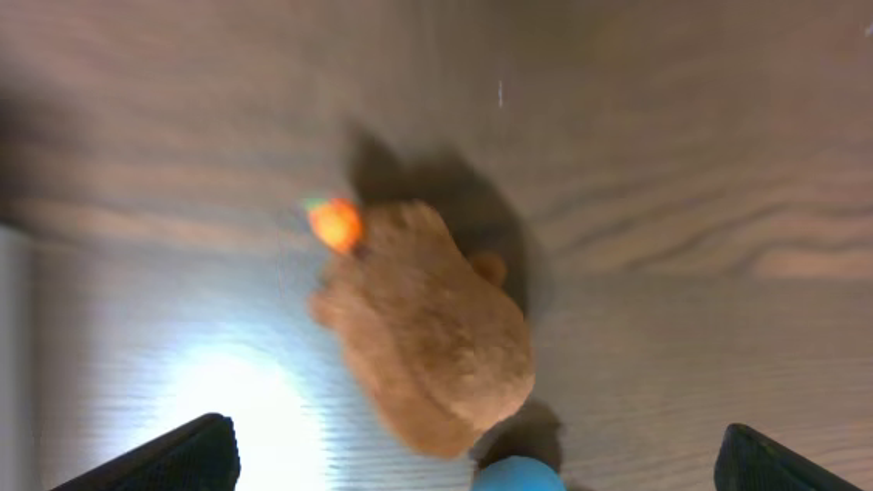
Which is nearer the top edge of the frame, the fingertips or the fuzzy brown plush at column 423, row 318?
The fuzzy brown plush at column 423, row 318
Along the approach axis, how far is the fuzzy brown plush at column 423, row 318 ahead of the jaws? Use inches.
4.0 inches
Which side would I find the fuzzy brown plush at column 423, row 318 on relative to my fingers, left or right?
Left
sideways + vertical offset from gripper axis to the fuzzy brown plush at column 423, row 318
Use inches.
0.7 inches to the left and 1.0 inches down
